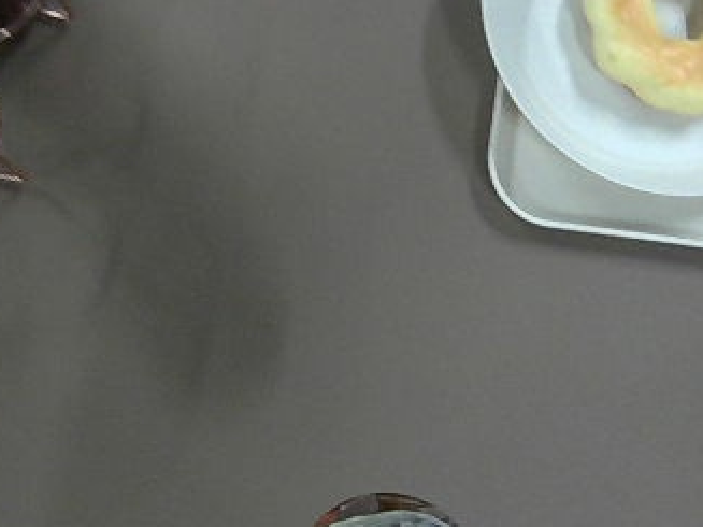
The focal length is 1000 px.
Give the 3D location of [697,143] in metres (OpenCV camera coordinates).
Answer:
(0.185, -0.064, 0.532)

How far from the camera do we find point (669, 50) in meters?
0.510

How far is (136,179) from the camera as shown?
20.40 inches

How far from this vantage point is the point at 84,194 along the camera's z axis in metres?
0.515

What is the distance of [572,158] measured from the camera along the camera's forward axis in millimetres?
512

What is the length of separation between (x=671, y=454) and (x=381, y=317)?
0.547ft

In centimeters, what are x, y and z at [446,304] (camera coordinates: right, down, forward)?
(4.9, 2.1, 52.4)

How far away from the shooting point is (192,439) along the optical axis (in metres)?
0.508

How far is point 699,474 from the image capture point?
52.6 cm

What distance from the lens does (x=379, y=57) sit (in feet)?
1.753

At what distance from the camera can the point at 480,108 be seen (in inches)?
21.08

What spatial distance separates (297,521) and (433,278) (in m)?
0.141

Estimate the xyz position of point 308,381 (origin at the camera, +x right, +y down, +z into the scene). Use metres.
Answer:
(-0.022, 0.060, 0.515)

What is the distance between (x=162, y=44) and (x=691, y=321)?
0.317 m

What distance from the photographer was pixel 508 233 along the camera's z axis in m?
0.530

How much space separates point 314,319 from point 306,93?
0.120m

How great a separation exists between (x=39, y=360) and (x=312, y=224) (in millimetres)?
154

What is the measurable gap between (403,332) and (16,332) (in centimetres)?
19.6
